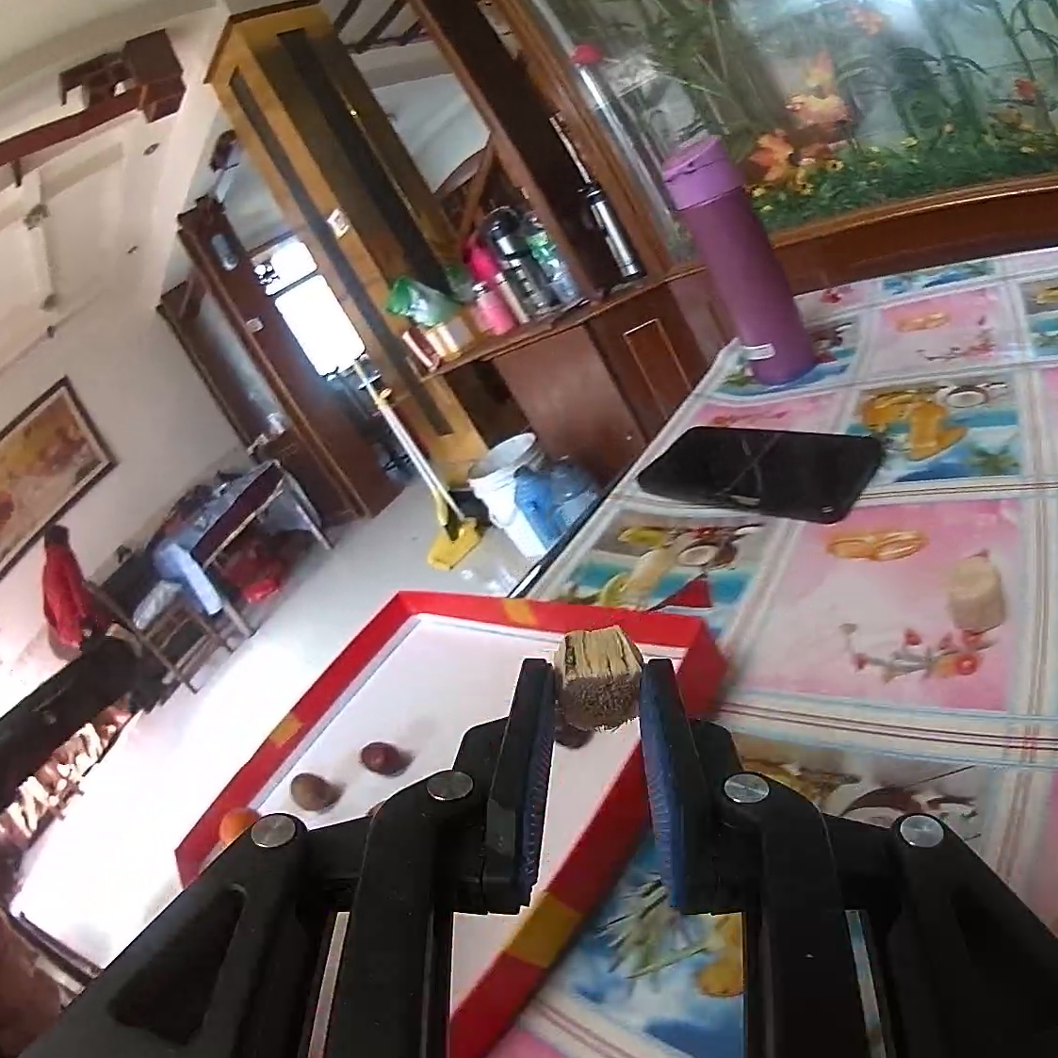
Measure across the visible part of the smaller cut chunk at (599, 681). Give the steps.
True span ≈ 2.3 cm
Opposite edges: (593, 629), (606, 730)
Apparent span = sqrt((606 - 593)^2 + (730 - 629)^2) = 102 px
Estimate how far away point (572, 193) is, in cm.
147.9
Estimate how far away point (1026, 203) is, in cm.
76.7
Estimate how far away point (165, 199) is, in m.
2.574
